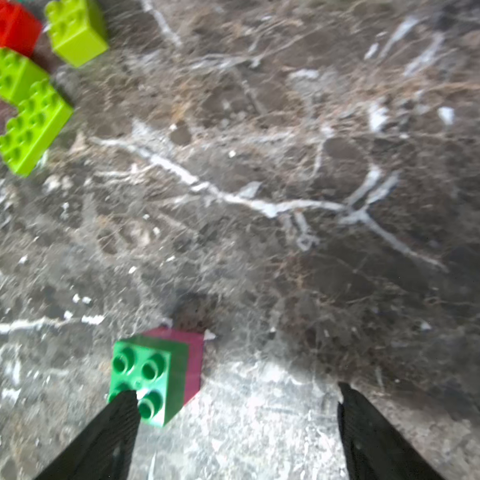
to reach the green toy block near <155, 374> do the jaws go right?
No.
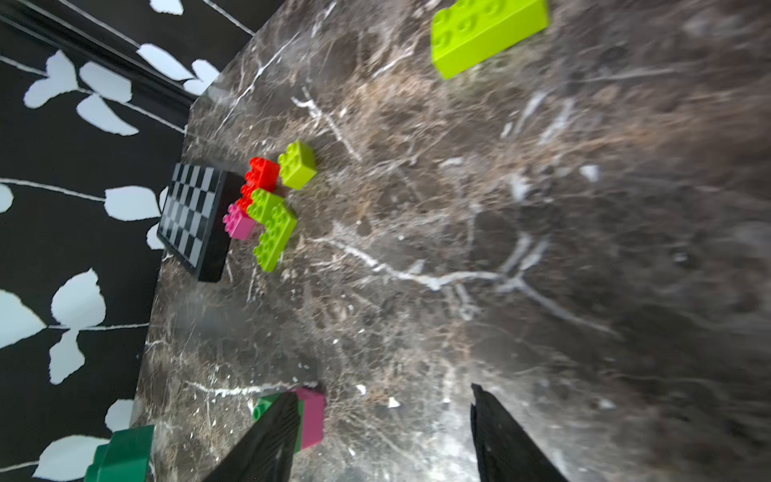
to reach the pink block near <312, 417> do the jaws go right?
No.
